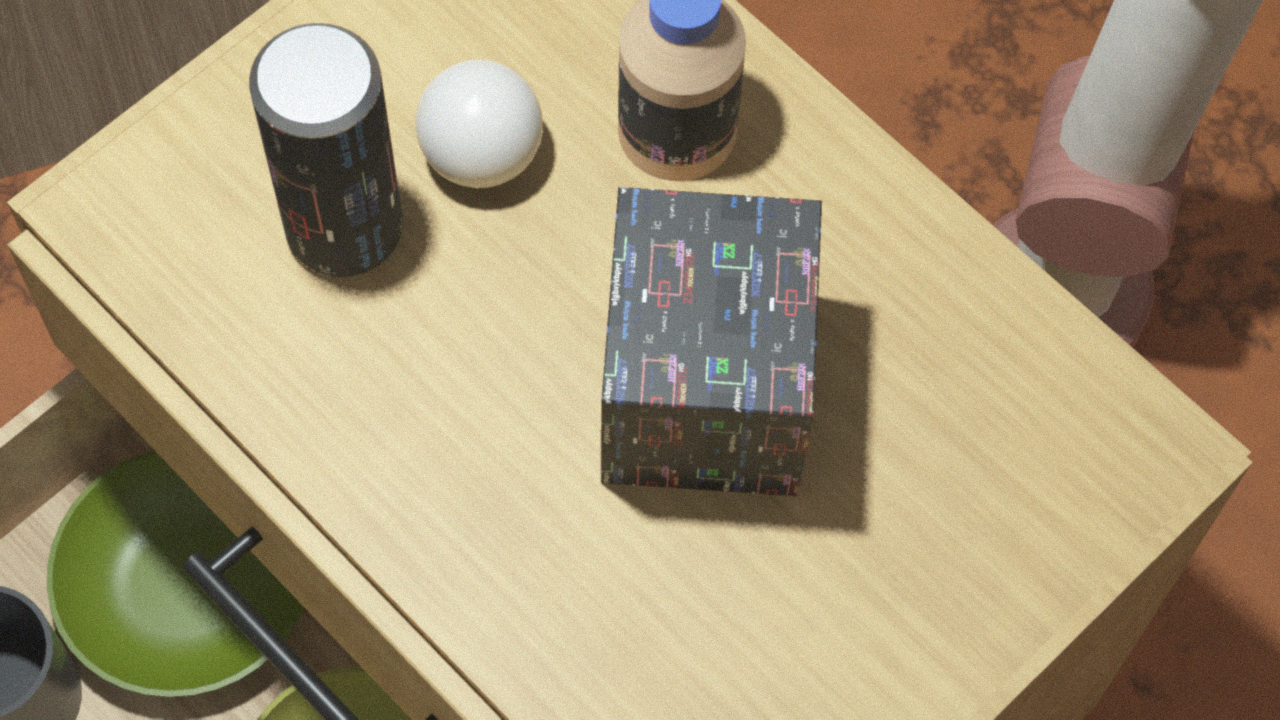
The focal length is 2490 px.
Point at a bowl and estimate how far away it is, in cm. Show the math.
Position in the image: (146, 589)
Opposite edges: (118, 465), (173, 695)
Span in the image = sqrt((173 - 118)^2 + (695 - 465)^2) = 236 px
True span: about 12.7 cm
Depth = focal length * true span / span in the image = 2490 * 12.7 / 236 = 134.0 cm
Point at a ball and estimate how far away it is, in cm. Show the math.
Position in the image: (479, 123)
Opposite edges: (415, 124), (542, 124)
Span in the image = 542 - 415 = 127 px
True span: about 5.6 cm
Depth = focal length * true span / span in the image = 2490 * 5.6 / 127 = 109.8 cm
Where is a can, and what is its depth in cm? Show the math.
Position in the image: (328, 147)
Opposite edges: (267, 163), (390, 136)
Span in the image = sqrt((390 - 267)^2 + (163 - 136)^2) = 126 px
True span: about 5.2 cm
Depth = focal length * true span / span in the image = 2490 * 5.2 / 126 = 102.8 cm
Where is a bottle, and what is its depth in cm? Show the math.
Position in the image: (679, 86)
Opposite edges: (618, 90), (740, 90)
Span in the image = 740 - 618 = 122 px
True span: about 5.3 cm
Depth = focal length * true span / span in the image = 2490 * 5.3 / 122 = 108.2 cm
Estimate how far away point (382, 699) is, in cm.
125.2
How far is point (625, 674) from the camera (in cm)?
103.4
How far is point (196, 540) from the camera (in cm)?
130.2
